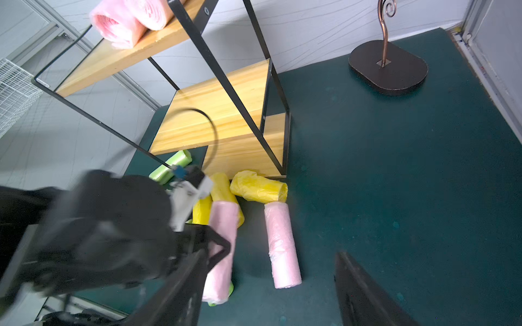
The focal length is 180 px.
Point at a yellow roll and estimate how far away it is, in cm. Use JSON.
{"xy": [256, 188], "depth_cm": 42.1}
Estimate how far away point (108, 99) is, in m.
0.74
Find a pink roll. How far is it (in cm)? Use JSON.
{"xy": [285, 270], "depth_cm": 32.3}
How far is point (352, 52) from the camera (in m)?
0.55
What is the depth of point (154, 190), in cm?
16.8
